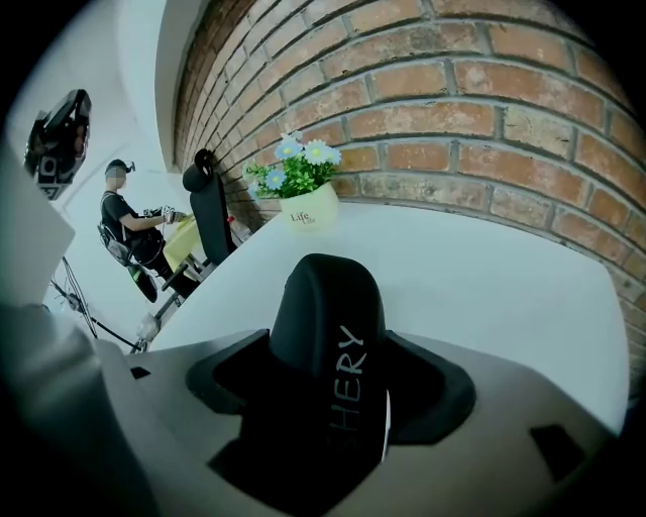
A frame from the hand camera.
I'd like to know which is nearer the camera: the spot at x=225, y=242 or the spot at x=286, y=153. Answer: The closer one is the spot at x=286, y=153.
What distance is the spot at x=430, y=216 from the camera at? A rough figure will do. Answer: About 240 millimetres from the camera.
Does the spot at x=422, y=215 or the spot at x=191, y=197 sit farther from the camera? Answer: Looks like the spot at x=191, y=197.
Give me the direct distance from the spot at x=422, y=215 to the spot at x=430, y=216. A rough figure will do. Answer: Somewhere around 15 millimetres.
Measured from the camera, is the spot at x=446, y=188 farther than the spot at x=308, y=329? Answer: yep
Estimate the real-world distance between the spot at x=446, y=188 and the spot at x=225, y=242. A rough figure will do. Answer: Estimated: 822 millimetres.
